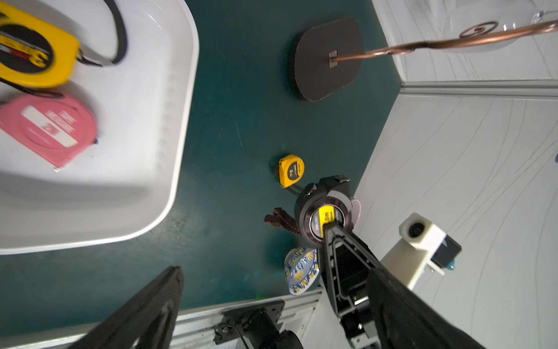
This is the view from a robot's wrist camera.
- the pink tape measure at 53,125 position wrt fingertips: left: 21 centimetres, then up: 4 centimetres, then forward: 12 centimetres
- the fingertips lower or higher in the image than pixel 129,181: lower
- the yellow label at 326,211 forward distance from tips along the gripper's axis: 10 centimetres
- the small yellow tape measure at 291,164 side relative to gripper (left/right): right
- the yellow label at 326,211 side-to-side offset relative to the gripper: right: 5 centimetres
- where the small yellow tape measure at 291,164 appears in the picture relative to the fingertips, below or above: above
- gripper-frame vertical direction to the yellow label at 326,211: down
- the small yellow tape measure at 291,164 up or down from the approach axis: down
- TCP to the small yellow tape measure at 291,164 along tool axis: 29 centimetres
